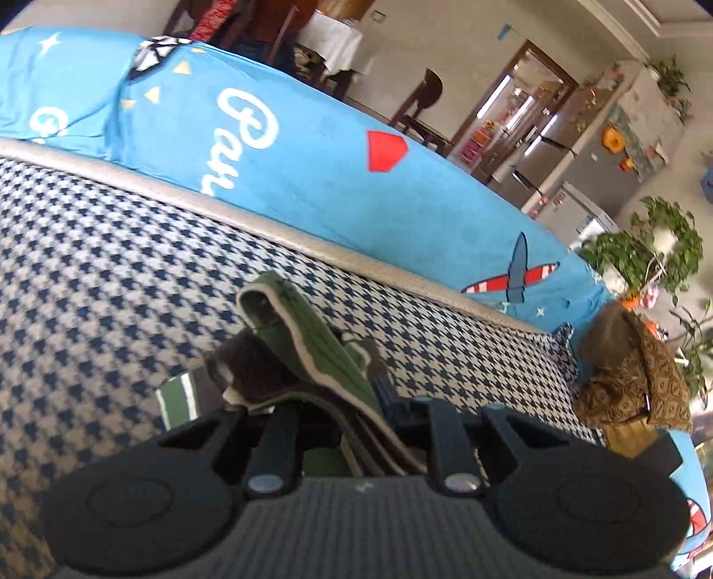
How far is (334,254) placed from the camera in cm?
40.6

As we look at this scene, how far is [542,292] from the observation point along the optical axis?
1.799ft

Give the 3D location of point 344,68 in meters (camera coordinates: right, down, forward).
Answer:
(-0.102, -1.265, 1.427)

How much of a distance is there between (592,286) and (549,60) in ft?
12.906

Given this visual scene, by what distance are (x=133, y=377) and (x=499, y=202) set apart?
50.5 cm

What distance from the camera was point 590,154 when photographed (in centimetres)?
150.5

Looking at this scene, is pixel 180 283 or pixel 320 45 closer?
pixel 180 283

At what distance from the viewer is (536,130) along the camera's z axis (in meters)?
2.132

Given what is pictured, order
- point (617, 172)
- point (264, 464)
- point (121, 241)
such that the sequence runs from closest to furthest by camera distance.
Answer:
1. point (264, 464)
2. point (121, 241)
3. point (617, 172)

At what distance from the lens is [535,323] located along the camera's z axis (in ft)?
1.928

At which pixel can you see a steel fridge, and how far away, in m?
[557, 156], 1.677 m

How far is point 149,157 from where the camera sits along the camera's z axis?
305 millimetres

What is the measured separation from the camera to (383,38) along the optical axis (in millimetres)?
2821

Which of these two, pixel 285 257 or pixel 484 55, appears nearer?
pixel 285 257

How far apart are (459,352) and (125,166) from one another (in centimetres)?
48.6

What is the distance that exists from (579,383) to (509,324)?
0.682 ft

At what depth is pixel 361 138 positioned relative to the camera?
0.365 meters

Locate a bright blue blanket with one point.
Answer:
[312, 178]

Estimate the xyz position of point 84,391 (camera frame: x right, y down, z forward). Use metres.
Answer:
(-0.201, 0.060, 0.170)
